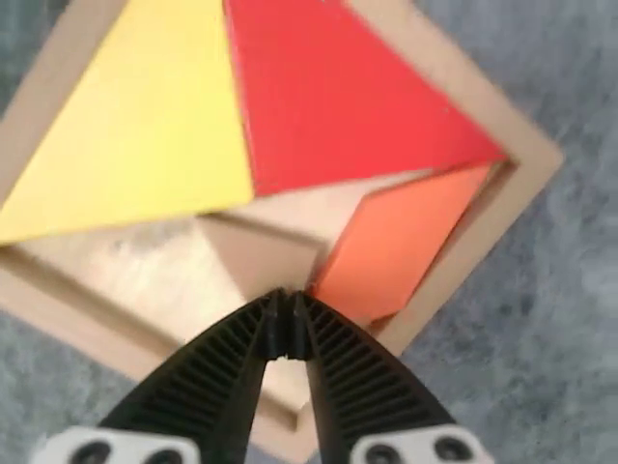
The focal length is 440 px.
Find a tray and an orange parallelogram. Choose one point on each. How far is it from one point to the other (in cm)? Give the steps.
Tray: pixel (526, 159), depth ≈ 12.5 cm
Orange parallelogram: pixel (401, 237), depth ≈ 13.0 cm
Difference across the image ≈ 4.1 cm
Depth difference = 13.0 − 12.5 = 0.5 cm
Distance = √(difference across the image² + depth difference²) = √(4.1² + 0.5²) = 4.1 cm
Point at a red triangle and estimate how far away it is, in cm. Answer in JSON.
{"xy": [337, 97], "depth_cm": 11.8}
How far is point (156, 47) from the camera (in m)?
0.108
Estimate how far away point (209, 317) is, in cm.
13.3
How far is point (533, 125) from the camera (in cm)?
12.8
